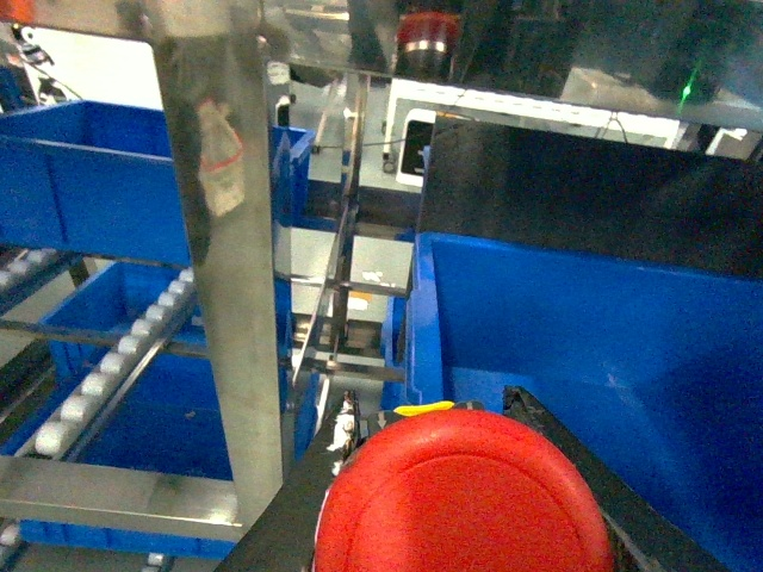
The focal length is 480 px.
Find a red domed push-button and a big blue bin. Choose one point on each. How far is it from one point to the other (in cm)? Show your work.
Red domed push-button: pixel (457, 489), depth ≈ 6.3 cm
Big blue bin: pixel (658, 386), depth ≈ 58.2 cm
Offset across the image ≈ 32.6 cm
Depth offset = 58.2 - 6.3 = 51.9 cm
Distance = √(offset across the image² + depth offset²) = √(32.6² + 51.9²) = 61.3 cm
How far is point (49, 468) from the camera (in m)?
0.396
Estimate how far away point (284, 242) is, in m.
0.217
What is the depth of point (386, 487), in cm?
6.3
